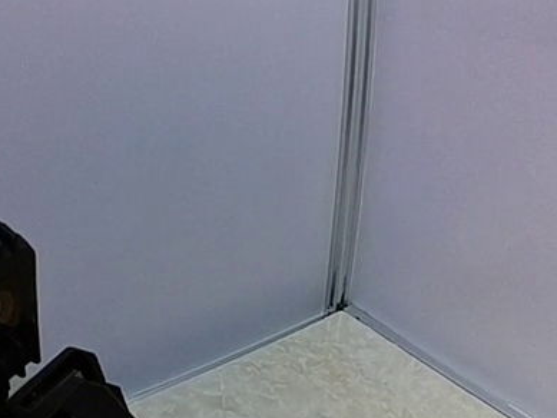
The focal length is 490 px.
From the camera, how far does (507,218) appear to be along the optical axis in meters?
0.59

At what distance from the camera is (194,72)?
57.6 cm

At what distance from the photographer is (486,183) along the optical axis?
606 millimetres

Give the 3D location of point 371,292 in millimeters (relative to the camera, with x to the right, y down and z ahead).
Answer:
(160, 142, 818)

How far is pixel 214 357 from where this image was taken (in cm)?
74.7

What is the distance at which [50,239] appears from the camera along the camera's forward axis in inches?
20.60

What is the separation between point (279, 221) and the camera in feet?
2.44

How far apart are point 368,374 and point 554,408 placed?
28.0cm

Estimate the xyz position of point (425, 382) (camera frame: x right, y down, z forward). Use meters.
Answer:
(0.218, 0.251, 0.662)

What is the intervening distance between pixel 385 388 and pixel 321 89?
445 millimetres

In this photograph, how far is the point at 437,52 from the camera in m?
0.62

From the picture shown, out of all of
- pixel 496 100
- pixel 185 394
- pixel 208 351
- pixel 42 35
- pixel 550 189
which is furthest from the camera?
pixel 208 351

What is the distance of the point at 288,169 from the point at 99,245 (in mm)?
297

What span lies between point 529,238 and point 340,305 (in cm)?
40.3

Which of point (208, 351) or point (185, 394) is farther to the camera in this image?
point (208, 351)

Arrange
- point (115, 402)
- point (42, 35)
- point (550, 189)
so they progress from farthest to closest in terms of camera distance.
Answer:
point (550, 189) > point (42, 35) > point (115, 402)

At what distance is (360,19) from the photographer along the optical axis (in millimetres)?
693

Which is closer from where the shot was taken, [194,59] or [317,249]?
[194,59]

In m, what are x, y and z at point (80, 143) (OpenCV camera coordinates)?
(-0.220, -0.075, 0.513)

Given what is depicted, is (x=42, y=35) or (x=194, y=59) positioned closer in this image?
(x=42, y=35)

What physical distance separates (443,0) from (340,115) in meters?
0.24

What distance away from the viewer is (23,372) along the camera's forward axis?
13.8 centimetres

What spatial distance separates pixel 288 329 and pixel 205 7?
51.7cm
